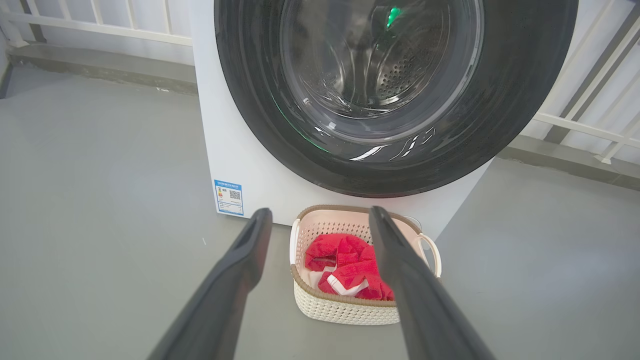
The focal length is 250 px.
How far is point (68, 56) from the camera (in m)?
1.075
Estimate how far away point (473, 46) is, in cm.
34.8
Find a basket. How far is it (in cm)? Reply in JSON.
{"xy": [323, 219], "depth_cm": 56.7}
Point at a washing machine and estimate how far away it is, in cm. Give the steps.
Location: (370, 95)
Edges: (202, 119), (530, 119)
Size in pixels = 530 - 202 = 328 px
Physical size: about 55.3 cm
Distance from the camera = focal length * physical size / size in pixels = 250 * 55.3 / 328 = 42.1 cm
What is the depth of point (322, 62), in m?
0.438
